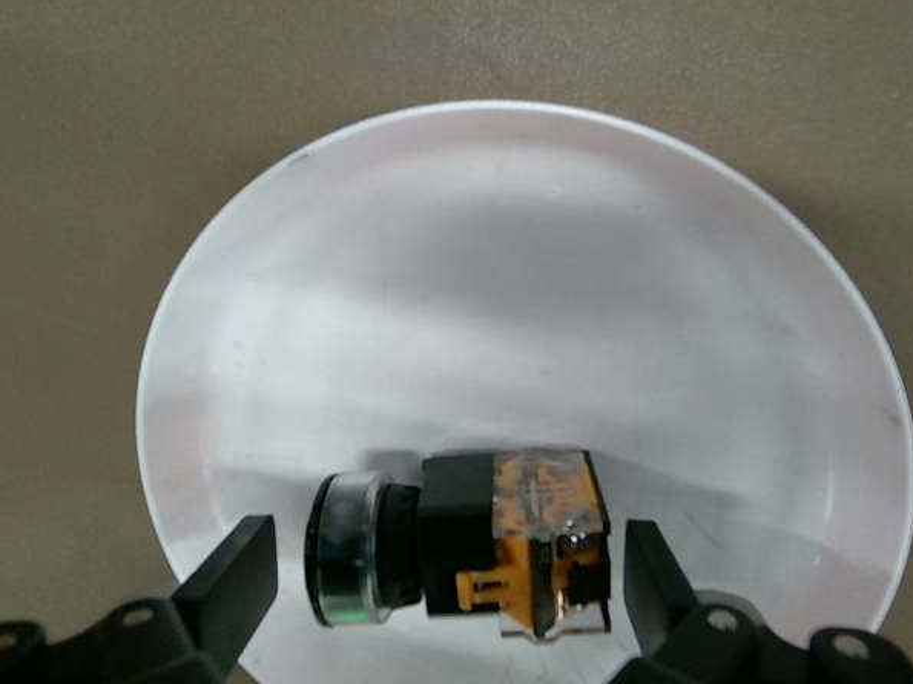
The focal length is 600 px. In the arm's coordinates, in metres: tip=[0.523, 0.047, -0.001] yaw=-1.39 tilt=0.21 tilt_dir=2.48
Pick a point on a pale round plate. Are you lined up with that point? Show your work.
Pale round plate: at (507, 286)
Spot straight below the gripper: (455, 534)
Offset right in the picture ≈ 0.014 m
Offset up in the picture ≈ 0.070 m
Picture right, in the arm's axes = (cos(yaw), sin(yaw)) = (cos(-1.39), sin(-1.39)) = (0.180, -0.984)
Picture up, in the arm's axes = (-sin(yaw), cos(yaw)) = (0.984, 0.180)
Move = offset right · picture right + offset up · picture up = 0.014 · (0.180, -0.984) + 0.070 · (0.984, 0.180) = (0.071, -0.001) m
Goal = tip + move = (0.523, 0.047) + (0.071, -0.001) = (0.594, 0.046) m
Distance to move = √(0.071² + (-0.001)²) = 0.071 m
Lined up (within 0.02 m)? 0.071 ≥ 0.02, so no
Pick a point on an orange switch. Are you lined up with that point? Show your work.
Orange switch: at (474, 548)
Spot straight below the gripper: (455, 534)
Offset right in the picture ≈ 0.012 m
Offset up in the picture ≈ 0.020 m (measured parallel to the ground, though from here the point appears below the landing spot)
Picture right, in the arm's axes = (cos(yaw), sin(yaw)) = (cos(-1.39), sin(-1.39)) = (0.180, -0.984)
Picture up, in the arm's axes = (-sin(yaw), cos(yaw)) = (0.984, 0.180)
Move = offset right · picture right + offset up · picture up = 0.012 · (0.180, -0.984) + 0.020 · (0.984, 0.180) = (0.022, -0.008) m
Goal = tip + move = (0.523, 0.047) + (0.022, -0.008) = (0.545, 0.039) m
Distance to move = √(0.022² + (-0.008)²) = 0.023 m
Lined up (within 0.02 m)? 0.023 ≥ 0.02, so no
